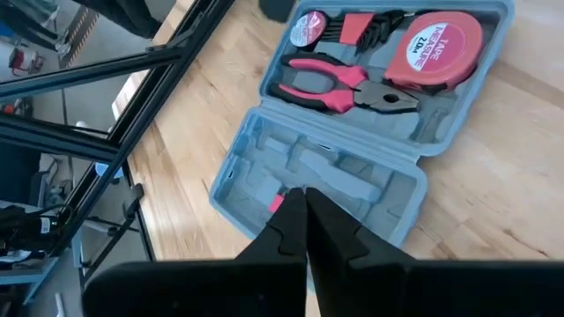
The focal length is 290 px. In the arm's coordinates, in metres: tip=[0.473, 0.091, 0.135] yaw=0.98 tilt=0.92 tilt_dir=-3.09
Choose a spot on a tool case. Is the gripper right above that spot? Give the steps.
Tool case: pixel (349, 153)
Where the gripper would land: (401, 229)
Gap right in the picture ≈ -0.035 m
Gap up in the picture ≈ 0.065 m
Picture right, in the arm's axes = (cos(yaw), sin(yaw)) = (cos(0.98), sin(0.98)) = (0.557, 0.830)
Picture up, in the arm's axes = (-sin(yaw), cos(yaw)) = (-0.830, 0.557)
Move = gap right × picture right + gap up × picture up = -0.035 × (0.557, 0.830) + 0.065 × (-0.830, 0.557) = (-0.073, 0.007) m
New position = tip + move = (0.473, 0.091) + (-0.073, 0.007) = (0.400, 0.098) m
Distance to move = √((-0.073)² + 0.007²) = 0.073 m
Lined up (within 0.02 m)? 0.073 ≥ 0.02, so no
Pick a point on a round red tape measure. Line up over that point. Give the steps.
Round red tape measure: pixel (437, 52)
Where the gripper would land: (401, 229)
Gap right in the picture ≈ 0.043 m
Gap up in the picture ≈ 0.125 m
Picture right, in the arm's axes = (cos(yaw), sin(yaw)) = (cos(0.98), sin(0.98)) = (0.557, 0.830)
Picture up, in the arm's axes = (-sin(yaw), cos(yaw)) = (-0.830, 0.557)
Move = gap right × picture right + gap up × picture up = 0.043 × (0.557, 0.830) + 0.125 × (-0.830, 0.557) = (-0.080, 0.105) m
New position = tip + move = (0.473, 0.091) + (-0.080, 0.105) = (0.393, 0.196) m
Distance to move = √((-0.080)² + 0.105²) = 0.132 m
Already lined up (within 0.02 m)? 0.132 ≥ 0.02, so no
